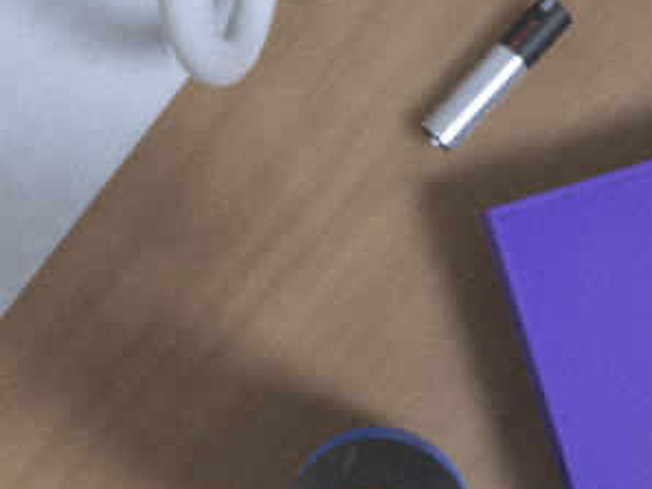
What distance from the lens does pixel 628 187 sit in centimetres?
21.9

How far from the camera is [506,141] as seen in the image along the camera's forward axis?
22.5cm

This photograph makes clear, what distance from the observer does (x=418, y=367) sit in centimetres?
22.7

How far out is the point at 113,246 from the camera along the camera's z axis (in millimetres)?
235

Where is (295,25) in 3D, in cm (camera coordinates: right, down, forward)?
(-0.8, -5.9, 23.1)

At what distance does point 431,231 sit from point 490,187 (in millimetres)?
19

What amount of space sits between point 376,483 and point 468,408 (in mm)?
62

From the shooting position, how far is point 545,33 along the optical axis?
215 millimetres

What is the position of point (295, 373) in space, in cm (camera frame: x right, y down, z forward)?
(-0.8, 3.5, 23.0)

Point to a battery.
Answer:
[497,73]

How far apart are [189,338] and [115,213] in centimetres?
4.0

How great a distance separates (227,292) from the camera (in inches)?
9.13

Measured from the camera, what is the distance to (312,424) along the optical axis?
9.02 inches

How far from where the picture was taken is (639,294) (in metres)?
0.219
